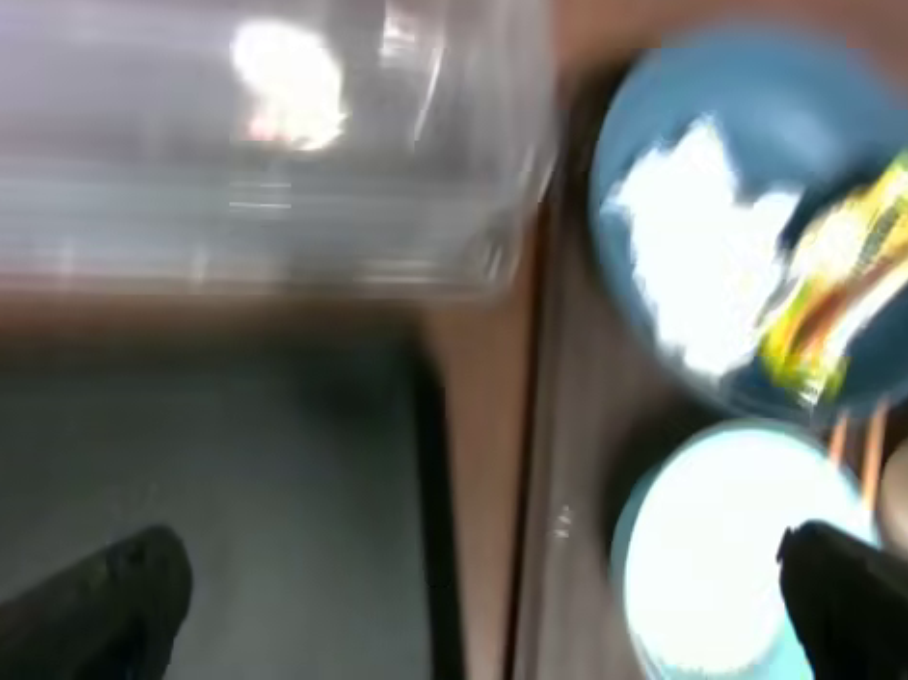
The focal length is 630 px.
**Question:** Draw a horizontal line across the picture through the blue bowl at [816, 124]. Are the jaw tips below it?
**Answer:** Yes.

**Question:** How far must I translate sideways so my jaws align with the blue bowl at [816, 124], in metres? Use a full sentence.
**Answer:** Measured left/right from the fingertips, the blue bowl at [816, 124] sits 0.185 m right.

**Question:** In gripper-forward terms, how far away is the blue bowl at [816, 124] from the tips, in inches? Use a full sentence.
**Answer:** The forward offset of the blue bowl at [816, 124] from the gripper's fingertips along the gripper's axis is 11.3 in.

